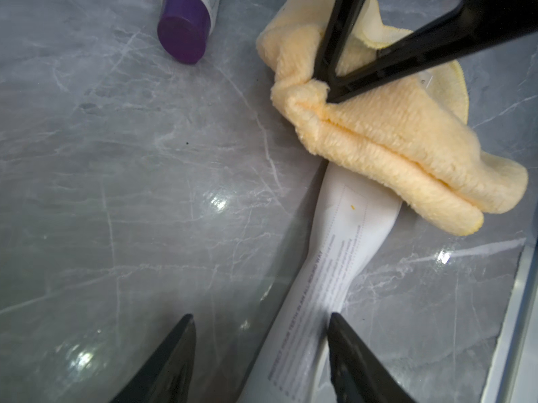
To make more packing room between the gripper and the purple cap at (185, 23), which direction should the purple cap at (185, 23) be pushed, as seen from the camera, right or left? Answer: left
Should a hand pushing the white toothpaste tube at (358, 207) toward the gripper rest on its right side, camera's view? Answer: yes
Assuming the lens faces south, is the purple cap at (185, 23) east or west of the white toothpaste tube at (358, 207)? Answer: east
